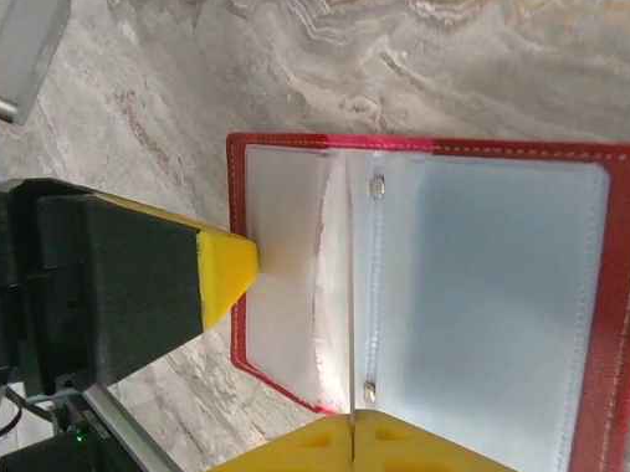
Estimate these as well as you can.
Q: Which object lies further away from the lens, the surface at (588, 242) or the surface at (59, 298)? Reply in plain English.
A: Looking at the surface at (588, 242) and the surface at (59, 298), the one further back is the surface at (59, 298).
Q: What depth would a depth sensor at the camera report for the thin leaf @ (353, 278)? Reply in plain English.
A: From where the picture was taken, the thin leaf @ (353, 278) is about 6.3 inches away.
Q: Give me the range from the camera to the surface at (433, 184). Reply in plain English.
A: Along the camera's viewing axis, the surface at (433, 184) is 5.3 inches out.
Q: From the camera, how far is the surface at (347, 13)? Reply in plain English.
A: The range from the camera to the surface at (347, 13) is 6.2 inches.
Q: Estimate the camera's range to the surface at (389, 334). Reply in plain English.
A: The surface at (389, 334) sits 6.0 inches from the camera.
